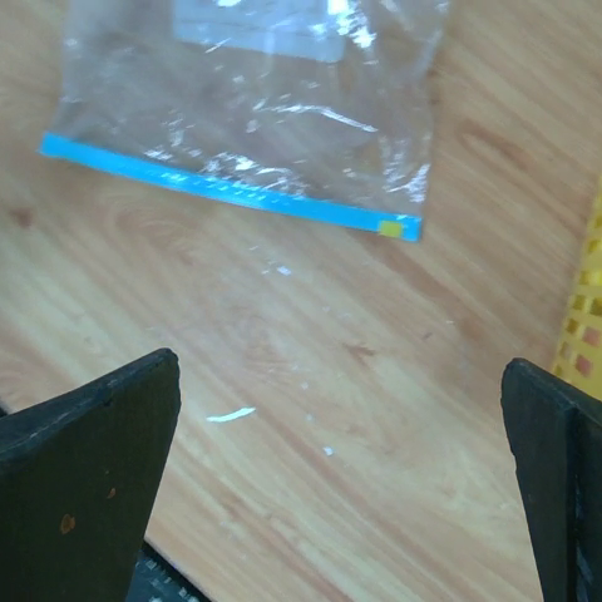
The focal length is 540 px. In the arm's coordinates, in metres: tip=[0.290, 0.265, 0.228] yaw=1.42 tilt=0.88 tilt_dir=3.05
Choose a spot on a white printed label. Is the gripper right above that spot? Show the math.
White printed label: at (286, 28)
Where the gripper would land: (380, 326)
Gap right in the picture ≈ -0.062 m
Gap up in the picture ≈ 0.201 m
Picture right, in the arm's axes = (cos(yaw), sin(yaw)) = (cos(1.42), sin(1.42)) = (0.150, 0.989)
Picture up, in the arm's axes = (-sin(yaw), cos(yaw)) = (-0.989, 0.150)
Move = gap right × picture right + gap up × picture up = -0.062 × (0.150, 0.989) + 0.201 × (-0.989, 0.150) = (-0.208, -0.031) m
Target = tip + move = (0.290, 0.265) + (-0.208, -0.031) = (0.082, 0.234) m
Distance to move = √((-0.208)² + (-0.031)²) = 0.210 m
Lined up (within 0.02 m)? 0.210 ≥ 0.02, so no
